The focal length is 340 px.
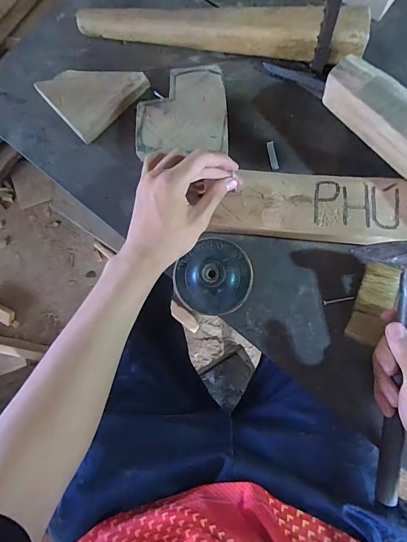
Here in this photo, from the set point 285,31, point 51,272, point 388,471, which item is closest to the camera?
point 388,471

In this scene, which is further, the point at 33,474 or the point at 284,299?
the point at 284,299

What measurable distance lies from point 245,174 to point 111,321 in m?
0.219

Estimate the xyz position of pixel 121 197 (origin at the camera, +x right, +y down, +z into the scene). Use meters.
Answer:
(-0.106, -0.094, 0.432)

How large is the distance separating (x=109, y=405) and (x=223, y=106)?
398 mm

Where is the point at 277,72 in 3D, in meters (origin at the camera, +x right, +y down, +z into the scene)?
(0.093, -0.252, 0.427)

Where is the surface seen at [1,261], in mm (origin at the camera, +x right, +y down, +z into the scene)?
(-691, -32, 1152)

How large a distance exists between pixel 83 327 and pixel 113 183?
20.4 centimetres

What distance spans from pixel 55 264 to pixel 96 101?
0.864 metres

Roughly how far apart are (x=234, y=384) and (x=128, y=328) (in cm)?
39.8

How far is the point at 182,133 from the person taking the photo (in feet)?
1.336

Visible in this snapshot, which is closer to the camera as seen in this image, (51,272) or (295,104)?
(295,104)

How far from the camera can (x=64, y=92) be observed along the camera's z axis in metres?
0.421

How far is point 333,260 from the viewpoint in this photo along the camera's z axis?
0.386 m

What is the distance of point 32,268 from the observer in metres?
1.159

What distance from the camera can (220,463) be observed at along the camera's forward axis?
0.394 metres

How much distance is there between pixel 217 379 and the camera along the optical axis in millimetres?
683

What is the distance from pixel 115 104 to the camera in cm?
41.9

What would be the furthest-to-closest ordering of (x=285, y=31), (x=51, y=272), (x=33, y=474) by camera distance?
1. (x=51, y=272)
2. (x=285, y=31)
3. (x=33, y=474)

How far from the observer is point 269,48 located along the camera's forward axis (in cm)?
41.8

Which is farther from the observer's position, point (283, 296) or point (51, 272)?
point (51, 272)

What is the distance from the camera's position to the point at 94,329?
31.3 centimetres
